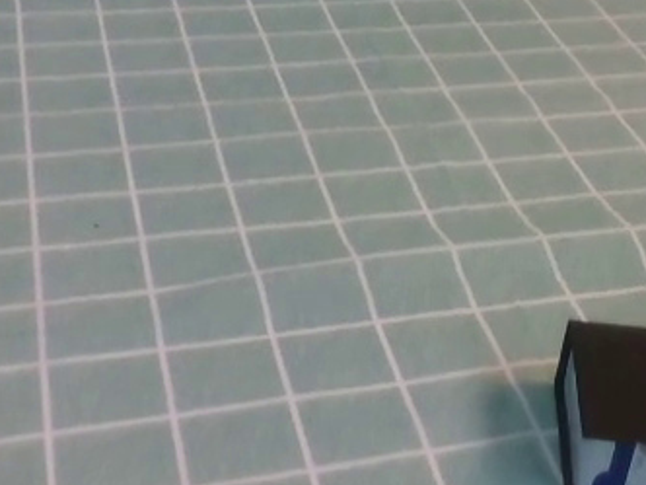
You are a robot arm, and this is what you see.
| point <627, 139> observed depth (centimeters) | 69 |
| point <189, 22> depth value (centimeters) | 78 |
| far object point <440, 468> vs point <501, 131> | point <501, 131> |
| camera range to point <598, 248> (centimeters) | 60 |
| depth at point <160, 36> (centimeters) | 76 |
